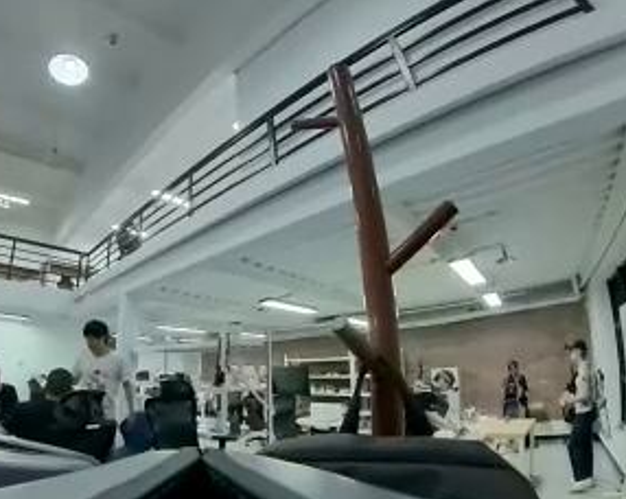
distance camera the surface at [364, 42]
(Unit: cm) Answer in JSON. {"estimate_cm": 282}
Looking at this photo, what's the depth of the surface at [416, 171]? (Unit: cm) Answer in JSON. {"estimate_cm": 204}
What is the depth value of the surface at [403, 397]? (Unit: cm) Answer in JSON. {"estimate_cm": 30}
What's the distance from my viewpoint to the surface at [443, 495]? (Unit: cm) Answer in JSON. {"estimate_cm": 19}
